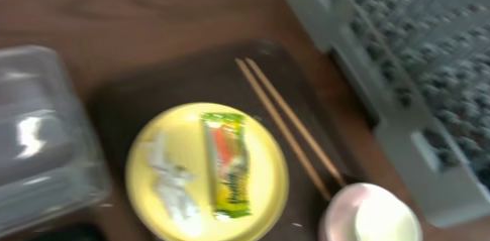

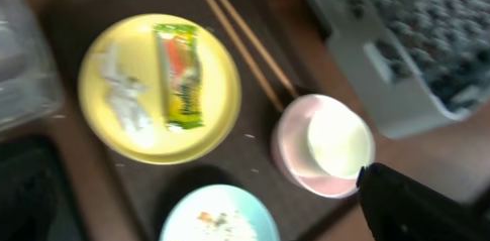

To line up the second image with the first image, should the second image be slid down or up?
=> Down.
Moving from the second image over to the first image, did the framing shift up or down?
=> Up.
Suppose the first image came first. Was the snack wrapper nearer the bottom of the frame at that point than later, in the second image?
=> Yes.
